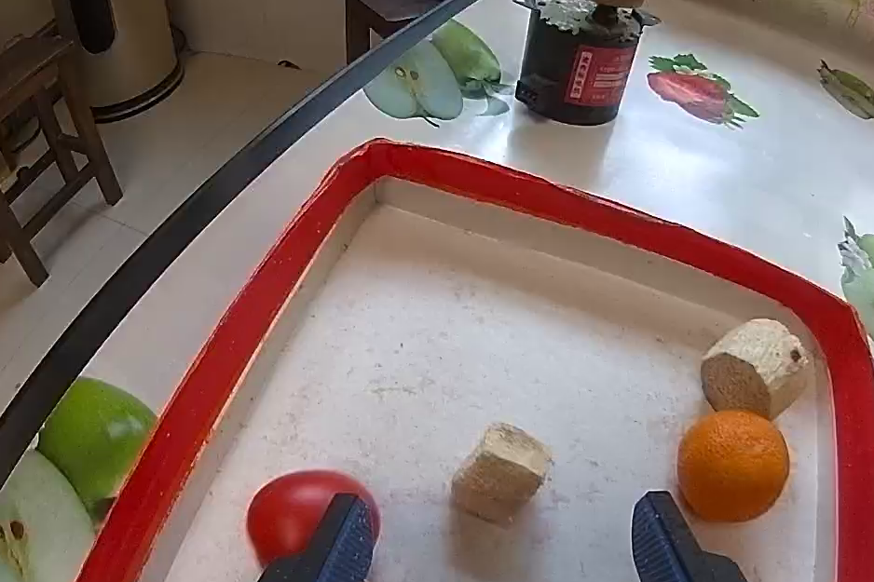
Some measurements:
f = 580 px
### In a copy of this image mirrored top-to-bottom, is the red tomato-like fruit at 294,511 to the left or right of the orange at 732,465?
A. left B. right
A.

### Slicing the image top to bottom at a point between the larger round chunk at 756,367 and the small cube-like chunk at 502,472, would the small cube-like chunk at 502,472 be in the right or left half?
A. left B. right
A.

### Knock the small cube-like chunk at 502,472 into the red tomato-like fruit at 294,511: which way does the red tomato-like fruit at 294,511 go on camera, left or right?
A. left B. right
A.

